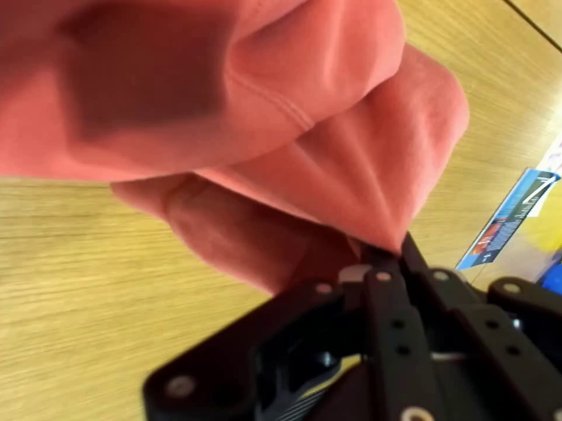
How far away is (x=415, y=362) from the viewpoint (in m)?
0.083

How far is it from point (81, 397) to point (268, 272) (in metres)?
0.402

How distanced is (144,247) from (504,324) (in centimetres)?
33.4

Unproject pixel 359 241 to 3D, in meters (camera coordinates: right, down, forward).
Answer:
(0.029, 0.011, 0.154)

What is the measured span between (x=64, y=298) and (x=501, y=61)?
0.585 m

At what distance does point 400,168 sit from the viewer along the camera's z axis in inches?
5.88

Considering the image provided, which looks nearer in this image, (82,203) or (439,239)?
(82,203)

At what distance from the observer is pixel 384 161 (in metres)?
0.150

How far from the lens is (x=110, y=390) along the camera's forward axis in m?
0.491

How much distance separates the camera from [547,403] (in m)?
0.070

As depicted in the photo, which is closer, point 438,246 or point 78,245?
point 78,245

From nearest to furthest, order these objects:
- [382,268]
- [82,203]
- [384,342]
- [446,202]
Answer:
1. [384,342]
2. [382,268]
3. [82,203]
4. [446,202]

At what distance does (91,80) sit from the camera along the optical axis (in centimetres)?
13.0

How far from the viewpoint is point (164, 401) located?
0.082 meters

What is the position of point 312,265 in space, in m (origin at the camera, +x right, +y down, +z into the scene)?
(0.012, 0.021, 0.165)

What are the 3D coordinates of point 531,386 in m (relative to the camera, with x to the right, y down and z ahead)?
(0.044, 0.031, 0.073)

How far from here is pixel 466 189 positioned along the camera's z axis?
2.476 feet

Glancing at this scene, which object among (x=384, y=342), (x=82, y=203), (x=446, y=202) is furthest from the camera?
(x=446, y=202)

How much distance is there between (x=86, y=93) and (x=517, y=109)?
72.4cm

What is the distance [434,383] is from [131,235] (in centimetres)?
32.9

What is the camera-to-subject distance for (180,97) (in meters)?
0.128

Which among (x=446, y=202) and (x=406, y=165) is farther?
(x=446, y=202)
